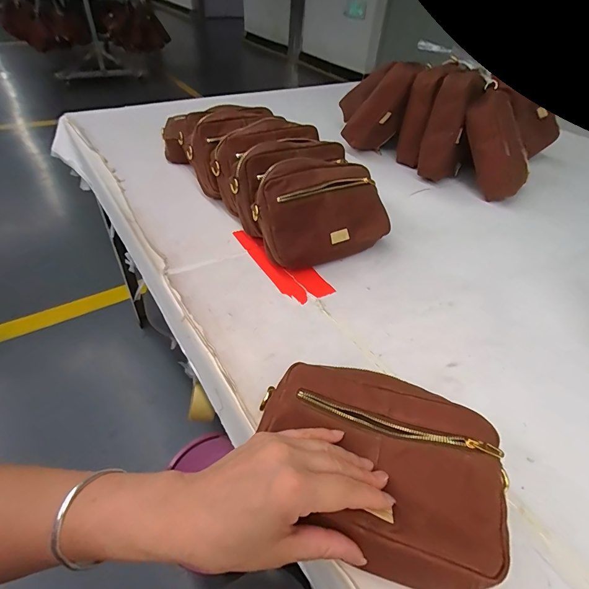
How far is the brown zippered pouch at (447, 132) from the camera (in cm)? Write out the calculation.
Opposite edges: (467, 70), (429, 181)
Physical size ≈ 24.5 cm
Size in pixels = √((467 - 429)² + (181 - 70)²) = 117 px
Focal length ≈ 350 px
Distance from the camera = focal length · physical size / size in pixels = 350 · 24.5 / 117 = 73.3 cm
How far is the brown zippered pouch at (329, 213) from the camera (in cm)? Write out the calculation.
Opposite edges: (251, 212), (387, 212)
Physical size ≈ 19.9 cm
Size in pixels = 387 - 251 = 136 px
Distance from the camera = focal length · physical size / size in pixels = 350 · 19.9 / 136 = 51.2 cm
